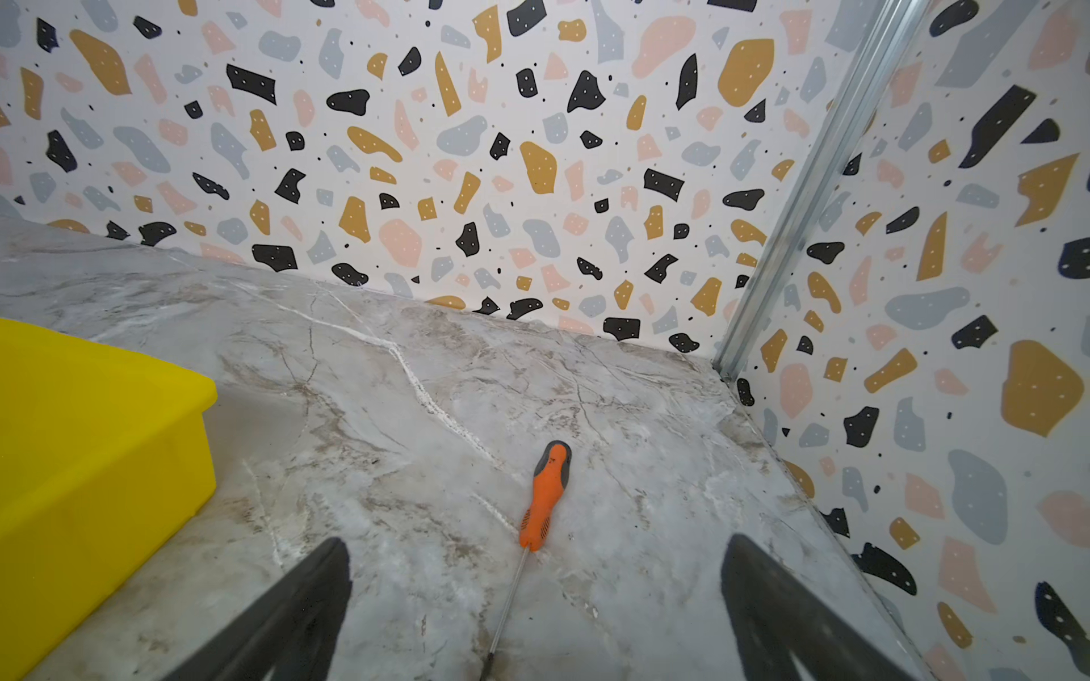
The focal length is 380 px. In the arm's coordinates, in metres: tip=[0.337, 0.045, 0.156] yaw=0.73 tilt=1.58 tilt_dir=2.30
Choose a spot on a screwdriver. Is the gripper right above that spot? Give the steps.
Screwdriver: pixel (550, 474)
Spot straight below the gripper: below the picture
Error right in the picture ≈ 0.032 m
Error up in the picture ≈ 0.150 m
Picture right, in the arm's axes = (cos(yaw), sin(yaw)) = (cos(0.73), sin(0.73)) = (0.745, 0.667)
Picture up, in the arm's axes = (-sin(yaw), cos(yaw)) = (-0.667, 0.745)
Move = error right × picture right + error up × picture up = 0.032 × (0.745, 0.667) + 0.150 × (-0.667, 0.745) = (-0.076, 0.133) m
Target = tip + move = (0.337, 0.045) + (-0.076, 0.133) = (0.261, 0.178) m
Distance to move = √((-0.076)² + 0.133²) = 0.153 m
Lined up (within 0.02 m)? 0.153 ≥ 0.02, so no
